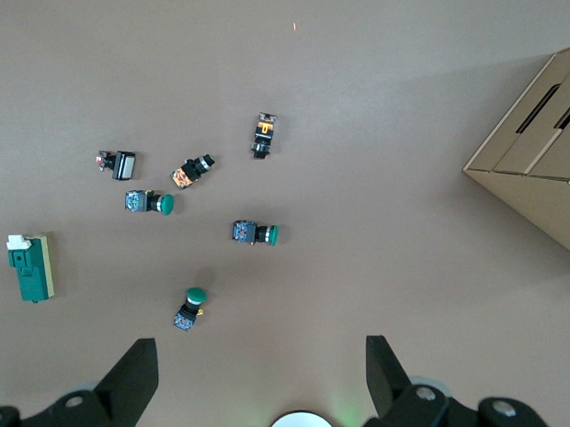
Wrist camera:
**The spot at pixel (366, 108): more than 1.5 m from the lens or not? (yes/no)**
no

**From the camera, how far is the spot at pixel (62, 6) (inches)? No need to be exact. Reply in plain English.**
From the viewpoint of this photo, the spot at pixel (62, 6) is 24 in away.

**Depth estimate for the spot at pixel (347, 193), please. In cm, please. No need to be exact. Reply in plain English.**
The z-distance from the camera to the spot at pixel (347, 193) is 65 cm.

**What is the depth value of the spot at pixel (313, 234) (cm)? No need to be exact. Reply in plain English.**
The camera is separated from the spot at pixel (313, 234) by 67 cm.

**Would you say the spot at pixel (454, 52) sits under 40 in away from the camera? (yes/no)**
yes

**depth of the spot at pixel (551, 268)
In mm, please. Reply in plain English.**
From the viewpoint of this photo, the spot at pixel (551, 268) is 667 mm away.

